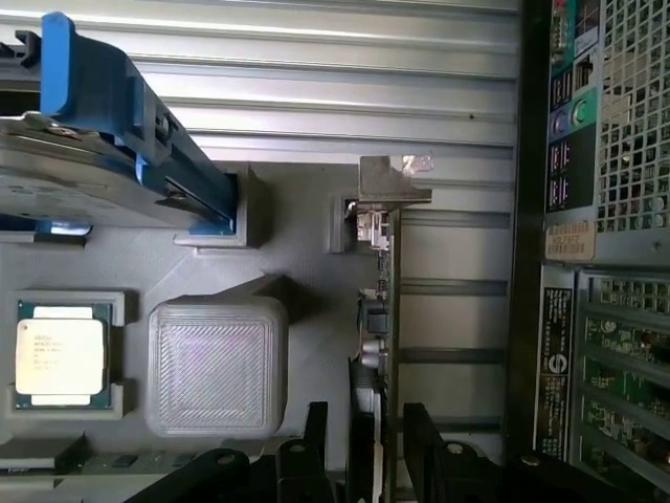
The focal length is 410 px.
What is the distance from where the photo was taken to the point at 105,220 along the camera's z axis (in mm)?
196

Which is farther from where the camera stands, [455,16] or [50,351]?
[455,16]

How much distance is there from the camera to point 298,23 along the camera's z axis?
0.232 meters

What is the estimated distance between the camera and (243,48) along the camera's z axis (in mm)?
231

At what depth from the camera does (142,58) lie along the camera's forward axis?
0.746ft

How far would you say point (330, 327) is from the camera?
0.226 meters

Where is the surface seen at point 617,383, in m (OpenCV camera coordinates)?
(0.151, 0.067, 0.217)

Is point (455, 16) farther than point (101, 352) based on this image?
Yes

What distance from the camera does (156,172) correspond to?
9.9 centimetres

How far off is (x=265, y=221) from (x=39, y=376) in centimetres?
13.7

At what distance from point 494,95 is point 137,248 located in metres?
0.219

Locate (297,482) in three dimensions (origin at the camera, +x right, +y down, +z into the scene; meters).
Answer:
(-0.007, 0.045, 0.081)

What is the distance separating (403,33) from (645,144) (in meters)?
0.141

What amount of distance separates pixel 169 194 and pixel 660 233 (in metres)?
0.169

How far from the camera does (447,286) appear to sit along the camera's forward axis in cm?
23.6

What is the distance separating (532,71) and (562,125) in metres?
0.036

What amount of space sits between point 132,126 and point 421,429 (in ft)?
0.326

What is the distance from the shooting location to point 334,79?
0.233 meters

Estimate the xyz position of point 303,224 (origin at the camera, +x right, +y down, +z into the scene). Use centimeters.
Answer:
(-1.7, -1.7, 22.5)

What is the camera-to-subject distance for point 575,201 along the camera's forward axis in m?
0.194
